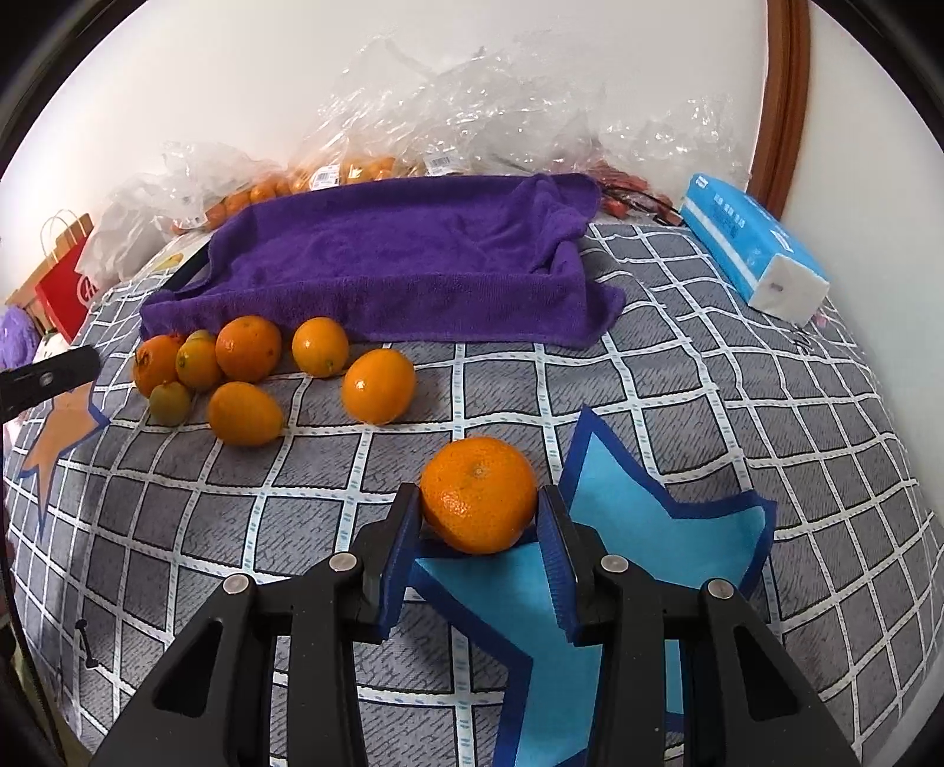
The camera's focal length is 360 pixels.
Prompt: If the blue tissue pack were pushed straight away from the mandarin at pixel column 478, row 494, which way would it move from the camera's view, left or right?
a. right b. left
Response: a. right

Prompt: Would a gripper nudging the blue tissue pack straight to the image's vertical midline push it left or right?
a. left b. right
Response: a. left

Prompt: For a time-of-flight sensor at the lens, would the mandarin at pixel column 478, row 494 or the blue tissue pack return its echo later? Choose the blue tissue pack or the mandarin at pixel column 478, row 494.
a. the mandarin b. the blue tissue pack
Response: b. the blue tissue pack

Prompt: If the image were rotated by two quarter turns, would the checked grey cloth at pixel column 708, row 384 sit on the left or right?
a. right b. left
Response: b. left

